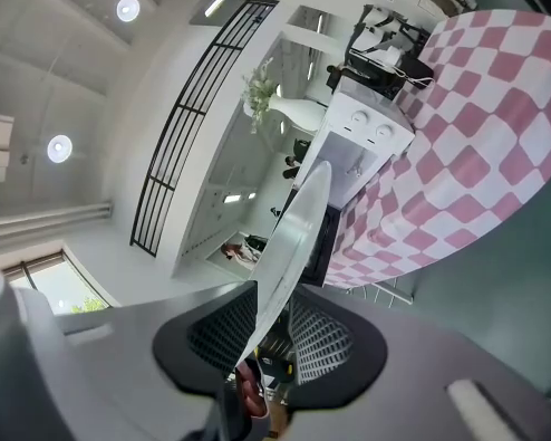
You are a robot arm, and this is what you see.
Query: what is the distance from camera to point x=211, y=239 minus the distance to point x=329, y=118
Round it.
Result: ~4.0 m
Query: I want to know how far point x=119, y=191 is from the camera. Round it.
Result: ~2.6 m
Query: Depth reading at point x=181, y=191? Round it.
Result: ~2.5 m
Query: Depth estimate for point x=157, y=85, please. Round it.
Result: ~2.2 m
Query: please estimate depth for point x=202, y=107
Round it.
Result: ~2.4 m
